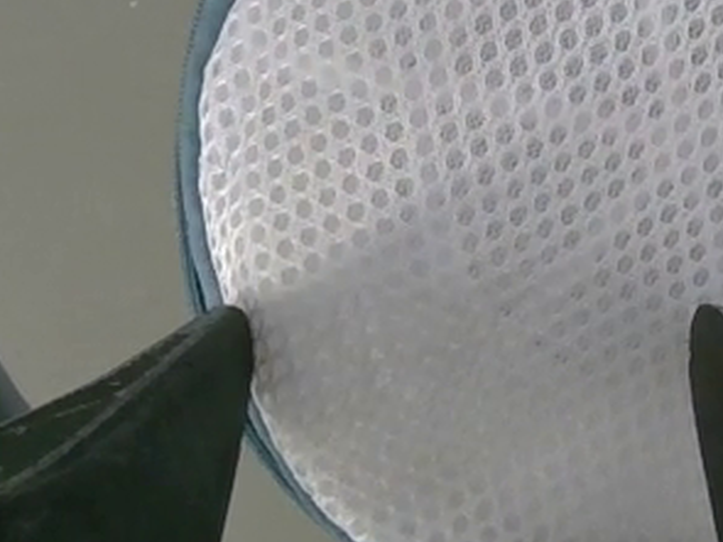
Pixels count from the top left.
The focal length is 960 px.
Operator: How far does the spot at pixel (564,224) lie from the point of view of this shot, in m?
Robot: 0.144 m
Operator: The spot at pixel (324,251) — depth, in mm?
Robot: 148 mm
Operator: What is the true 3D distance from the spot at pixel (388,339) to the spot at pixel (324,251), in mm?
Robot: 17 mm
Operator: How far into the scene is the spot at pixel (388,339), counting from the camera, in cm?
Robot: 15.0 cm
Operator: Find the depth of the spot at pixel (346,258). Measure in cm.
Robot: 14.8 cm
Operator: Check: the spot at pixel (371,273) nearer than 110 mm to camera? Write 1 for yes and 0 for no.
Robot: 0
